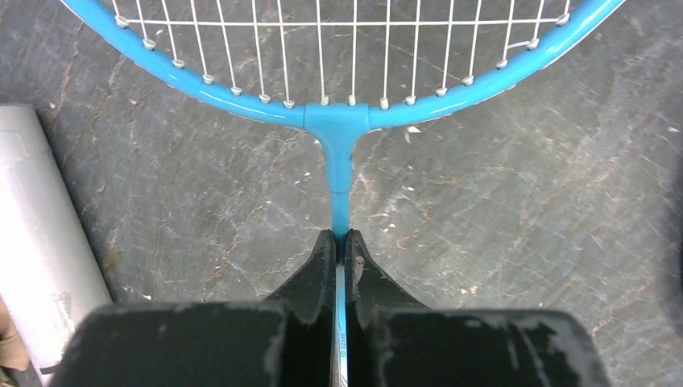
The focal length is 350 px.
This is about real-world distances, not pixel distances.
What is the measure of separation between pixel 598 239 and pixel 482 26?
0.164 m

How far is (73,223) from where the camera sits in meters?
0.300

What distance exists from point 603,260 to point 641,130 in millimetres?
90

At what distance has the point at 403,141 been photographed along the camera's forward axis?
0.247 m

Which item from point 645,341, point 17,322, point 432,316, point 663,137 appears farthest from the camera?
point 17,322

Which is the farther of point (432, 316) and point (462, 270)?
point (462, 270)

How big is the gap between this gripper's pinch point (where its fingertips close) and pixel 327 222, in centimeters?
12.5

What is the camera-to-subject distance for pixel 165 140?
0.925ft

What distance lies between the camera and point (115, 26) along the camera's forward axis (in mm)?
98

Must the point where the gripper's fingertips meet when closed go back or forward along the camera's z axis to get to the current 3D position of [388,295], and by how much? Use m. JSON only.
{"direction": "back", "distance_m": 0.069}

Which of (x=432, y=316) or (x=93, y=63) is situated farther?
(x=93, y=63)

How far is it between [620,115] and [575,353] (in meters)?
0.249

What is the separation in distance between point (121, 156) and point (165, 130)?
2.02 inches

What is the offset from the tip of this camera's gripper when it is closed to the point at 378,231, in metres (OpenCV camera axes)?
(0.026, 0.010, 0.118)

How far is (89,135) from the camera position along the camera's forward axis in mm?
294

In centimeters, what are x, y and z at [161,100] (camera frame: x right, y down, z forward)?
(-14.7, -7.5, 27.4)

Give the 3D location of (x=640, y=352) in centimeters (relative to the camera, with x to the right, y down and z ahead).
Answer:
(21.5, 11.6, 25.3)

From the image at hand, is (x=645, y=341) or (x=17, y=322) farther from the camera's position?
(x=17, y=322)

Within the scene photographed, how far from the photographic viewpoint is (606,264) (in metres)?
0.242

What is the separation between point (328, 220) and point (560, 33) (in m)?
0.204

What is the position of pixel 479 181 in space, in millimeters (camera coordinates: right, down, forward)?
(93, -10, 244)

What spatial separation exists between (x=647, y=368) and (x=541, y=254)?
0.119 meters

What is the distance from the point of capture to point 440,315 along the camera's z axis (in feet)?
0.109

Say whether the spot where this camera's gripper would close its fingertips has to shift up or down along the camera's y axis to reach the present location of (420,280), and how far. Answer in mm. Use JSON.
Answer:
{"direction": "down", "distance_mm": 48}

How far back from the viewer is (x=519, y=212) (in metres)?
0.244

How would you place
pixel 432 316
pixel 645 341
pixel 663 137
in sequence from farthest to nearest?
pixel 645 341, pixel 663 137, pixel 432 316

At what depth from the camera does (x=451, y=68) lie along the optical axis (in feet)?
0.753
